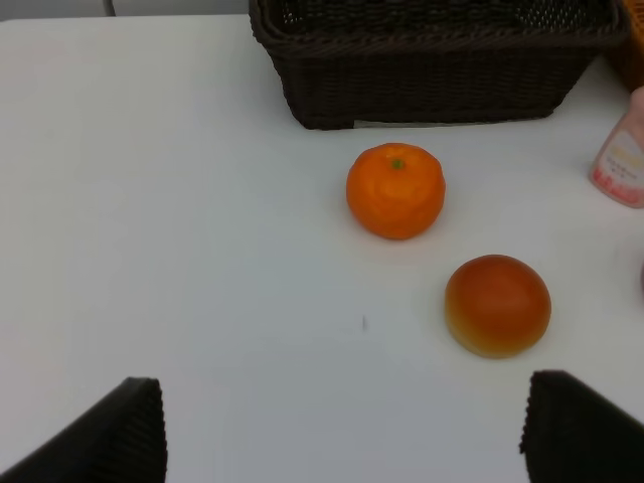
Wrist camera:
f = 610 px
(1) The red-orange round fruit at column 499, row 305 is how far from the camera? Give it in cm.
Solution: 36
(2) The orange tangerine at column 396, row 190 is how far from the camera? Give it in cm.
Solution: 41
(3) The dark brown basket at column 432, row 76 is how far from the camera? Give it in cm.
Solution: 46
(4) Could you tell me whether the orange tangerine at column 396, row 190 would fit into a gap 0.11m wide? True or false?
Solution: True
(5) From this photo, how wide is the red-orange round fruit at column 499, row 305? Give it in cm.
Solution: 6
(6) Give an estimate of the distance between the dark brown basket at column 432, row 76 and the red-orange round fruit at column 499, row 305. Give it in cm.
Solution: 19
